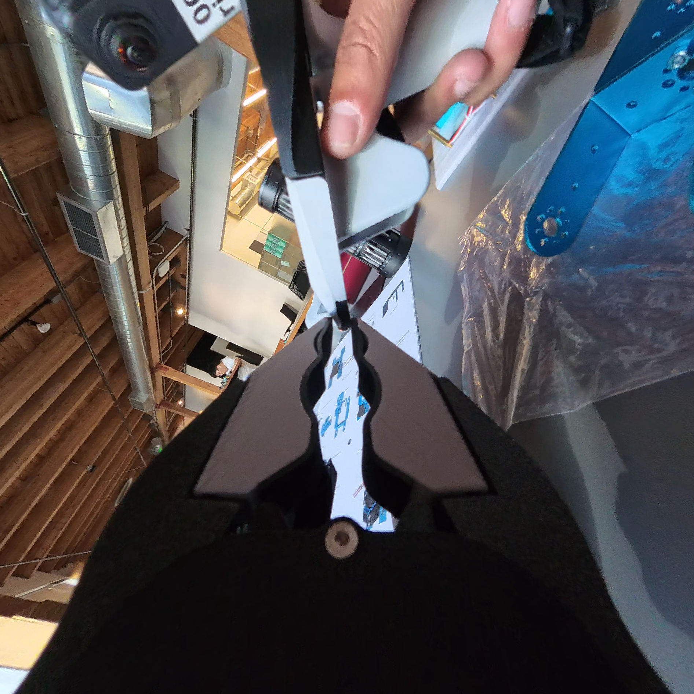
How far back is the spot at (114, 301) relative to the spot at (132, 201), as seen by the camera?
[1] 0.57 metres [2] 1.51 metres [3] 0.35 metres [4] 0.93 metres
1
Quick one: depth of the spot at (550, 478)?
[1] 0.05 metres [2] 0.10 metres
2
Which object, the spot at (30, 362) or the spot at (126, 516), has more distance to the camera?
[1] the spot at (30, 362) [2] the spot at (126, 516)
1
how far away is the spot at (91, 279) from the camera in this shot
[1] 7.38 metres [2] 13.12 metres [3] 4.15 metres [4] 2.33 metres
3
